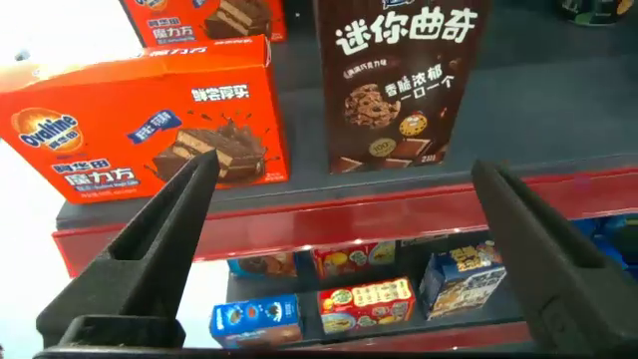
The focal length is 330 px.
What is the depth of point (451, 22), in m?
0.171
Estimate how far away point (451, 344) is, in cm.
55.1
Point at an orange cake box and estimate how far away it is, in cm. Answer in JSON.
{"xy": [107, 123], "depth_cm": 20.3}
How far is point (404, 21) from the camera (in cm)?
16.9
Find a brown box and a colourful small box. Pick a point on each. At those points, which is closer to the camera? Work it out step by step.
Brown box: pixel (400, 44), depth: about 17.8 cm
Colourful small box: pixel (364, 305), depth: about 50.1 cm
Depths: 17.8 < 50.1
Closer: brown box
